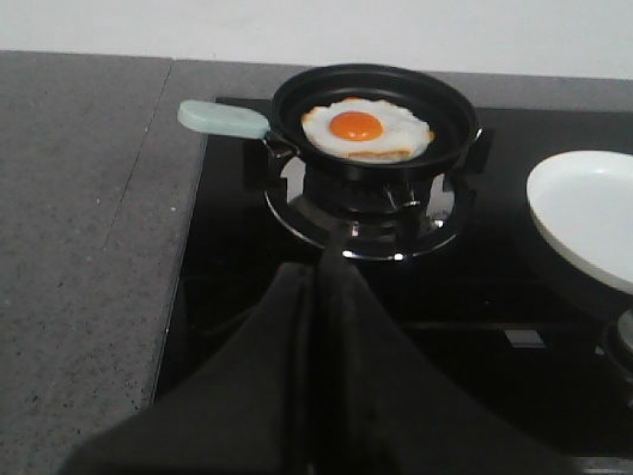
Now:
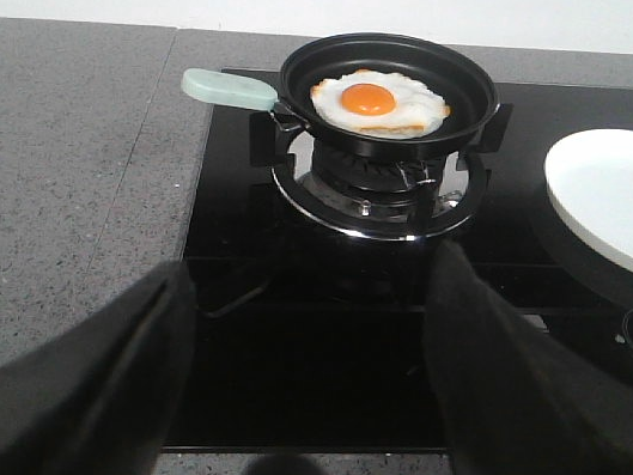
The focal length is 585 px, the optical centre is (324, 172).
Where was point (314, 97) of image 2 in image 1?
[304, 124]
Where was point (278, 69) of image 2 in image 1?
[270, 98]
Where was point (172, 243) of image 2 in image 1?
[169, 264]
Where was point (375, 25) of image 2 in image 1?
[364, 54]
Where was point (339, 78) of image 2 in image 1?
[328, 106]
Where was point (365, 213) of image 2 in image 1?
[355, 233]
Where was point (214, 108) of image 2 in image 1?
[209, 136]
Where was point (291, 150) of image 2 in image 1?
[283, 174]
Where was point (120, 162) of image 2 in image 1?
[118, 187]
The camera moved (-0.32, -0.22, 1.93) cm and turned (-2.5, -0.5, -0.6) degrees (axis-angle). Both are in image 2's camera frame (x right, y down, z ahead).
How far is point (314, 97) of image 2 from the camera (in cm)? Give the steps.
In image 1: (304, 124)
Lens distortion: small
With the camera's turn undone = (304, 124) rotated by (2.5, 0.5, 0.6) degrees = (310, 98)
Disparity in x = 310 − 314 = -4 px, too small to triangulate
Depth ≈ 45.0 cm
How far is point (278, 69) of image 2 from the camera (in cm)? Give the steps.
In image 1: (270, 98)
Lens distortion: small
With the camera's turn undone = (270, 98) rotated by (2.5, 0.5, 0.6) degrees = (276, 71)
Disparity in x = 276 − 278 = -2 px, too small to triangulate
Depth ≈ 63.0 cm
